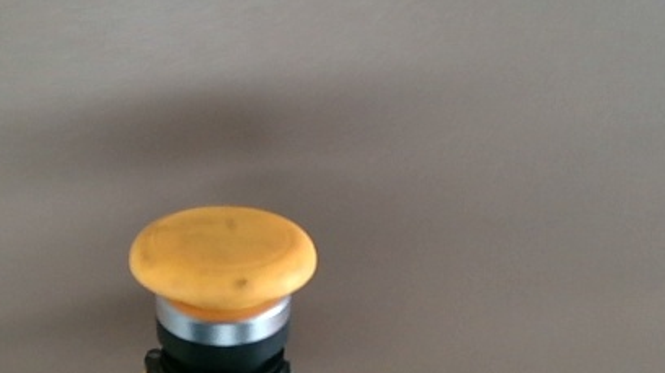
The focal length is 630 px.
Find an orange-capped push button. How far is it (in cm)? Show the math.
Location: (219, 261)
Opposite edges: (131, 263), (315, 263)
Span in the image = 315 - 131 = 184 px
Real span ≈ 4.0 cm
Distance from the camera = focal length · real span / span in the image = 630 · 4.0 / 184 = 13.7 cm
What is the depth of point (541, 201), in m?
0.28
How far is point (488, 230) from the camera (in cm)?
28.6
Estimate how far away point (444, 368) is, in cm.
30.3
